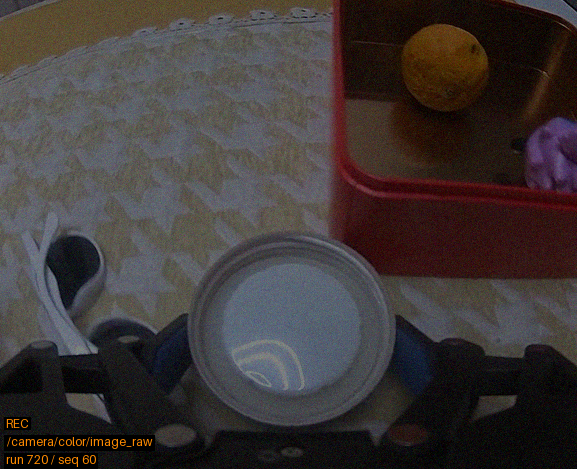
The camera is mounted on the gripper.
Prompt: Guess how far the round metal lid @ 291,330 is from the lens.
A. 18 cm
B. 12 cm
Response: B.

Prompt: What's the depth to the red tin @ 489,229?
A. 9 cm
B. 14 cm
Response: B.

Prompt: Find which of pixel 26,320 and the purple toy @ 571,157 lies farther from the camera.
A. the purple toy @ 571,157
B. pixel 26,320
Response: B.

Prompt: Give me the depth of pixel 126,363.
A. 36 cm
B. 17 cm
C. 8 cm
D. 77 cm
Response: C.

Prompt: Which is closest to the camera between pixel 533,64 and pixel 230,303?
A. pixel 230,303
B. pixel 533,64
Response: A.

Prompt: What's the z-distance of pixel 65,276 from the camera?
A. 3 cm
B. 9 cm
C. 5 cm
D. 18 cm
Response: D.

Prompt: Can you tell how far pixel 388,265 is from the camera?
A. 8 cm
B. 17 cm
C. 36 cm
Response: B.

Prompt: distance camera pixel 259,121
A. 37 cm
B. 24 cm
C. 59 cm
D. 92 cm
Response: B.

